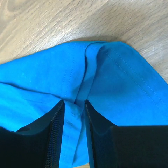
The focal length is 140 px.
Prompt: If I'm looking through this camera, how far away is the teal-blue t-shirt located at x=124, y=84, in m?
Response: 0.146m.

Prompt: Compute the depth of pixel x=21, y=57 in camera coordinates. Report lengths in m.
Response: 0.161m.

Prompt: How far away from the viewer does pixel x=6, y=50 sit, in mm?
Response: 166mm.

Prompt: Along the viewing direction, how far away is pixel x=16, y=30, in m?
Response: 0.152m.

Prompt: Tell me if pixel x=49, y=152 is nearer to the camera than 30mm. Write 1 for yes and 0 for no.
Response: 0

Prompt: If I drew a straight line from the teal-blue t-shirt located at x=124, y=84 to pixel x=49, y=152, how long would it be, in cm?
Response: 10.1cm.

